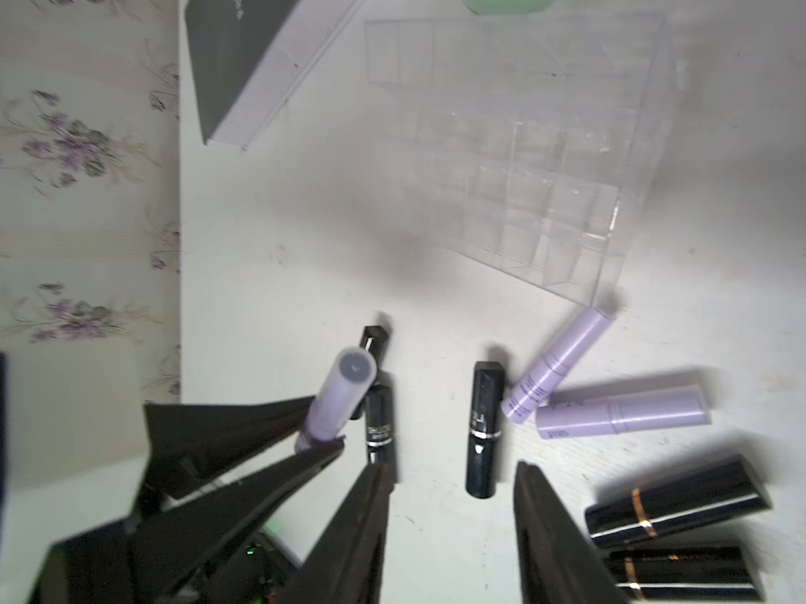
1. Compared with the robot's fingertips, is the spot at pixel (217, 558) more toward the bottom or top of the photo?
bottom
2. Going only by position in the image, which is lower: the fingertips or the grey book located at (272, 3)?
the fingertips
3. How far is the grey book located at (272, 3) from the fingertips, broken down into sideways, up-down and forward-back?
left by 14.7 cm, up by 14.0 cm and forward by 30.2 cm
